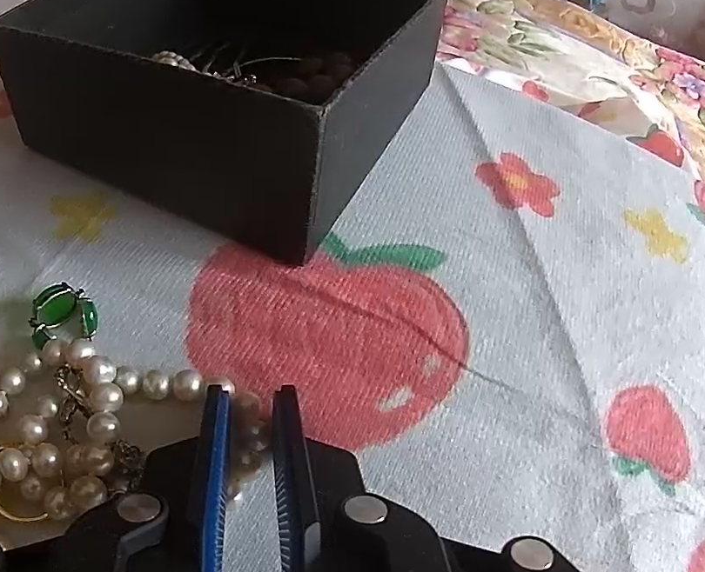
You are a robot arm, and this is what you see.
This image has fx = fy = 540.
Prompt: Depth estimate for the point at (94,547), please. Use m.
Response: 0.063 metres.

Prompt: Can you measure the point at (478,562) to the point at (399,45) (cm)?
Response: 13.9 centimetres.

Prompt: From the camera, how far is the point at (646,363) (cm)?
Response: 15.7 centimetres.

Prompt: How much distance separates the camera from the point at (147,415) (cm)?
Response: 12.3 centimetres.

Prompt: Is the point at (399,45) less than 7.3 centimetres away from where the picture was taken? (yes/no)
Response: No.

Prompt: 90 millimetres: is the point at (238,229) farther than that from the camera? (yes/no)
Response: Yes.

